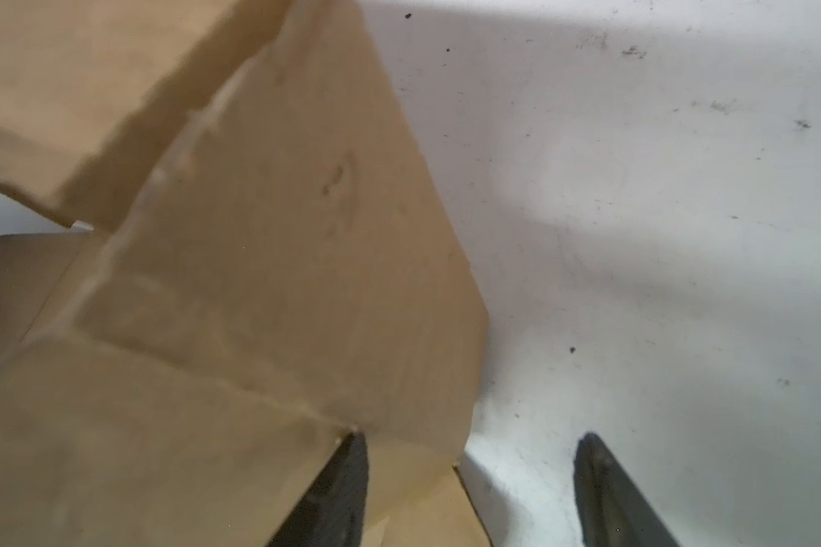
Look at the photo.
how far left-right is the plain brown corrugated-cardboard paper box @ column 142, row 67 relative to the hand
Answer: That's 1.6 in left.
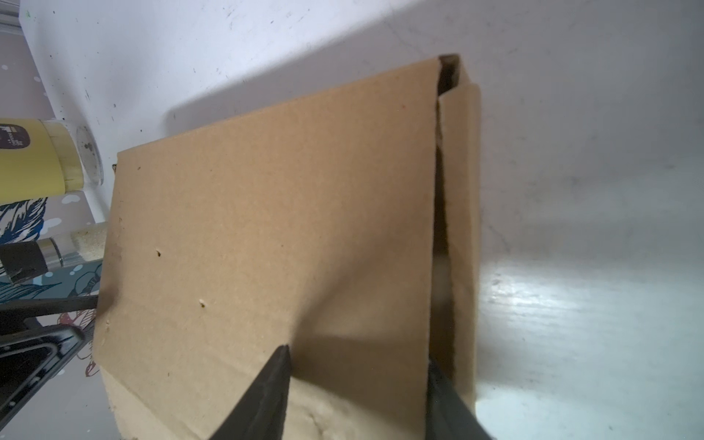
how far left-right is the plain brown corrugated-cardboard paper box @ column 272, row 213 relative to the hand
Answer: That's 1.2 in left.
